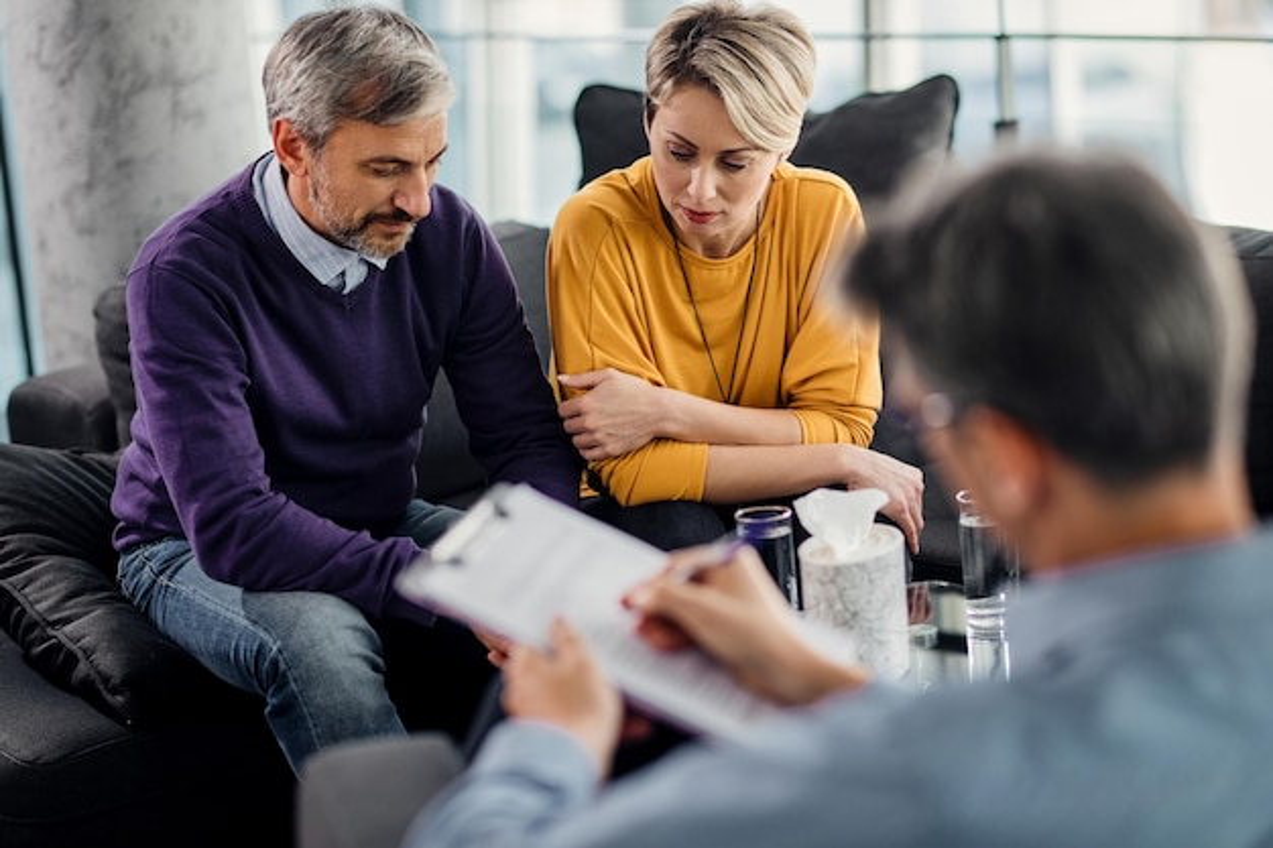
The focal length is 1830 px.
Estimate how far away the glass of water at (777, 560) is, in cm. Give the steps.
Opposite edges: (782, 506), (793, 609)
Physical size ≈ 11.7 cm
Size in the image = √((793 - 782)² + (609 - 506)²) = 104 px
Depth = focal length · physical size / size in the image = 1830 · 11.7 / 104 = 205.9 cm
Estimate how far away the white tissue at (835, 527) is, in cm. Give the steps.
Opposite edges: (794, 503), (887, 503)
Physical size ≈ 9.7 cm
Size in the image = 887 - 794 = 93 px
Depth = focal length · physical size / size in the image = 1830 · 9.7 / 93 = 190.9 cm
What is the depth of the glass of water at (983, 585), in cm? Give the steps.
Opposite edges: (966, 491), (980, 680)
Physical size ≈ 22.0 cm
Size in the image = √((980 - 966)² + (680 - 491)²) = 190 px
Depth = focal length · physical size / size in the image = 1830 · 22.0 / 190 = 211.9 cm
